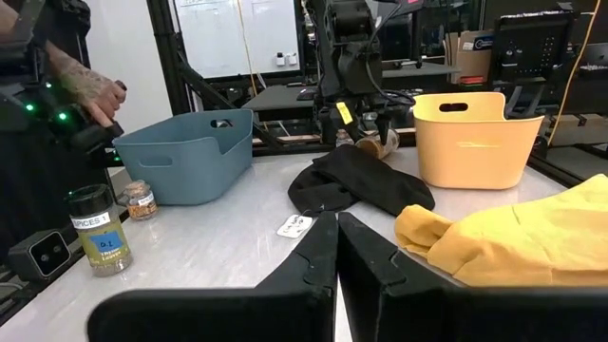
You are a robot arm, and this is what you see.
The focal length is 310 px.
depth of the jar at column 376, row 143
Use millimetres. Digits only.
586
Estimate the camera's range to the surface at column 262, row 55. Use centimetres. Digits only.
318.4
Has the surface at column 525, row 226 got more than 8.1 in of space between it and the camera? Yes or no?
Yes
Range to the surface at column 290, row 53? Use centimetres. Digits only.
314.0
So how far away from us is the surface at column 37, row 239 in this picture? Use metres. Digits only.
0.379
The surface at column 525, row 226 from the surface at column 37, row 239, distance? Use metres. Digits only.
0.566
